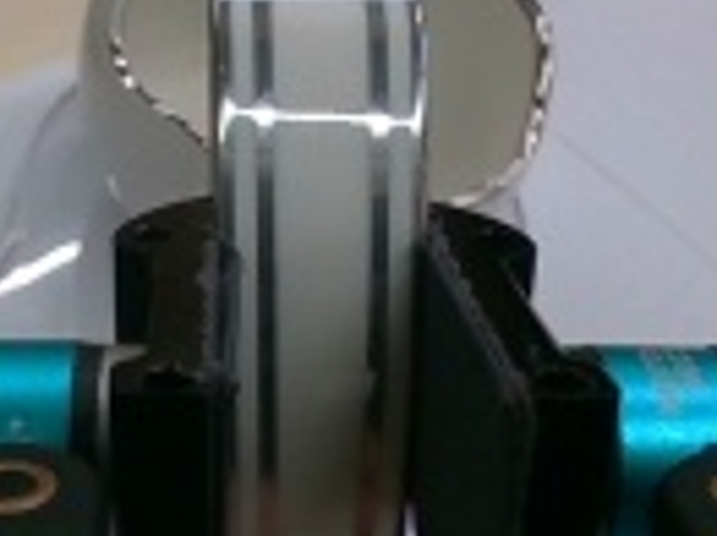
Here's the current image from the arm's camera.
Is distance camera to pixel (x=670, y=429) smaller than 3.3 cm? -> no
